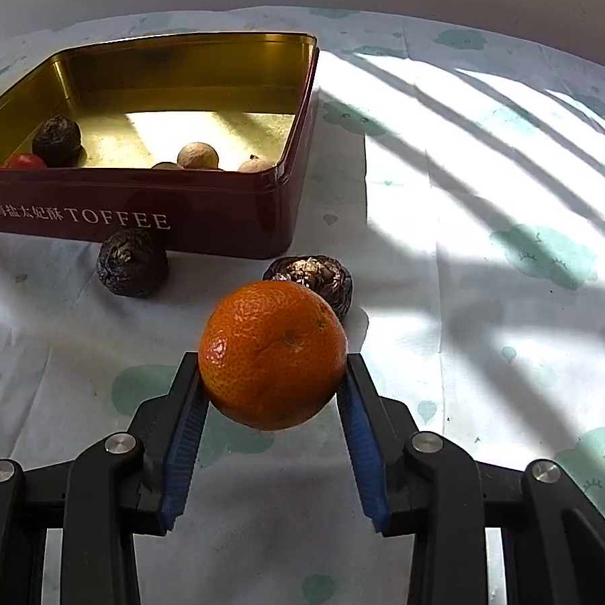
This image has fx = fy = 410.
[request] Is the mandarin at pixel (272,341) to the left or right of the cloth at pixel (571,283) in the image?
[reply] left
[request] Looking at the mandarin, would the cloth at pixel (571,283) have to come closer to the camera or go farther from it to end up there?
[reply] closer
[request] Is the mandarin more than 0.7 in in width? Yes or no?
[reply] yes
